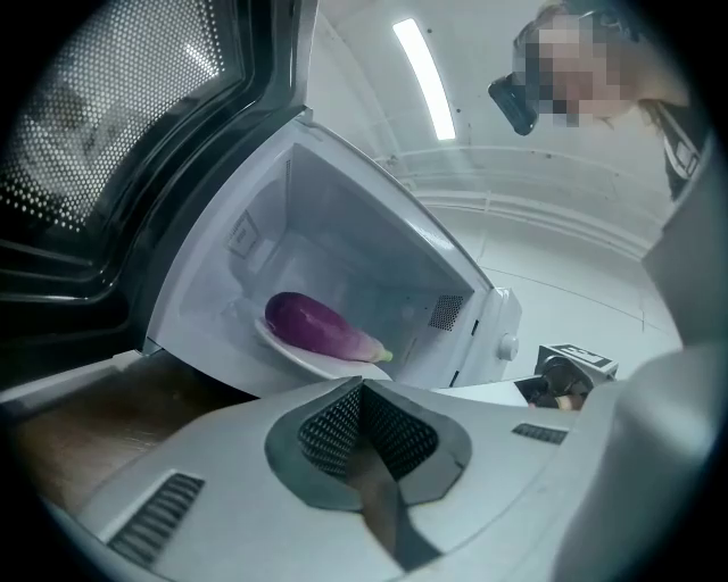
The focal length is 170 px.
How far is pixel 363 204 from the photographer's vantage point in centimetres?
16.7

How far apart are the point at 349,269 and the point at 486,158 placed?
9.042 ft

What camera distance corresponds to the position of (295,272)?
1.194ft

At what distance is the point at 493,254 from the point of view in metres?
1.872

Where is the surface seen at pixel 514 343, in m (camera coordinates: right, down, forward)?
(0.216, 0.076, 0.196)

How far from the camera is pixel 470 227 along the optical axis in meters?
2.167

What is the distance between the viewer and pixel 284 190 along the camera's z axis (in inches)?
7.26

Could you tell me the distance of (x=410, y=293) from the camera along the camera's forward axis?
33.3cm

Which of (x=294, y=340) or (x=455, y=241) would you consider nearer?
(x=294, y=340)

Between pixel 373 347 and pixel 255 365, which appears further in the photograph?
pixel 373 347

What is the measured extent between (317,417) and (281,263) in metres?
0.349

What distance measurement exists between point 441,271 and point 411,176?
114.10 inches

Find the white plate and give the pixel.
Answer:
(305, 357)

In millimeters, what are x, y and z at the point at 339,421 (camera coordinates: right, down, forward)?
(-13, 68, 76)

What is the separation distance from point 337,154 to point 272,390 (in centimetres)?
21.6

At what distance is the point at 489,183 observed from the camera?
186.3cm

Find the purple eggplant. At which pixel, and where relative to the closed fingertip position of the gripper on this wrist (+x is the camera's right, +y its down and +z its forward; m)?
[319, 326], offset (-0.045, -0.024, 0.026)

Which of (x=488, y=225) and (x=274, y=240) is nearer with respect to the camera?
(x=274, y=240)

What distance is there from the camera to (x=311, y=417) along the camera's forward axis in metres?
0.060
